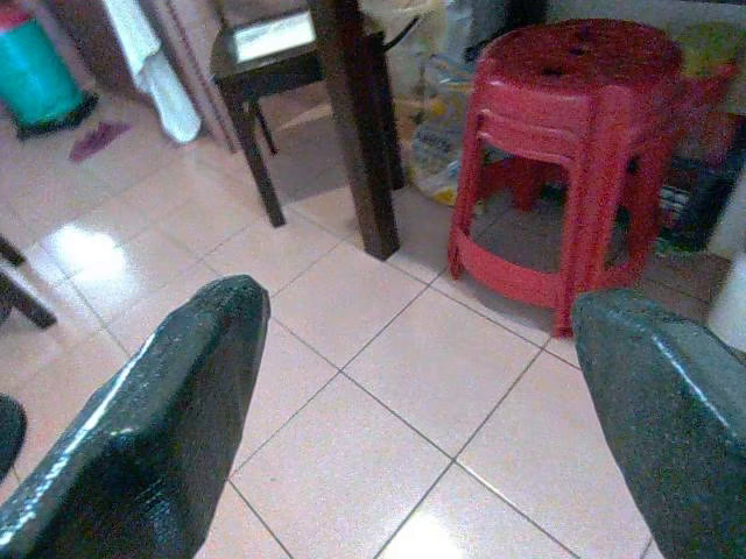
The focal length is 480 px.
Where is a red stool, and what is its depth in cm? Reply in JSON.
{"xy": [578, 98], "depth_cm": 64.1}
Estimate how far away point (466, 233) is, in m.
0.970
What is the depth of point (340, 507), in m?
0.778
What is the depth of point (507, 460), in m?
0.778
